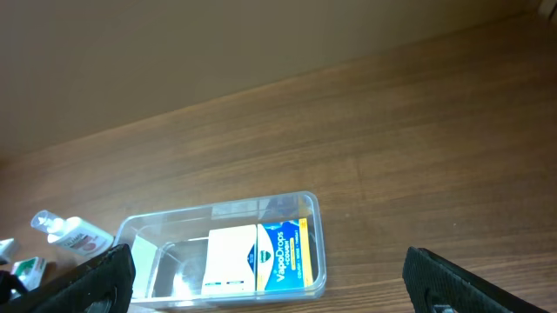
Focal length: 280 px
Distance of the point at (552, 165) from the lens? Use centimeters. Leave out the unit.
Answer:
42.6
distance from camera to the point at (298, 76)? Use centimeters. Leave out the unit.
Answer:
72.1
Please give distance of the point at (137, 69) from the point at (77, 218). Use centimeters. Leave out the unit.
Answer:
36.4
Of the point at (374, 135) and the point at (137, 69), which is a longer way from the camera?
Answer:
point at (137, 69)
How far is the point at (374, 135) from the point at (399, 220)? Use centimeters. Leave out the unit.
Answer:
18.0
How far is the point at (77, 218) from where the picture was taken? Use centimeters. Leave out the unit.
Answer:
49.1
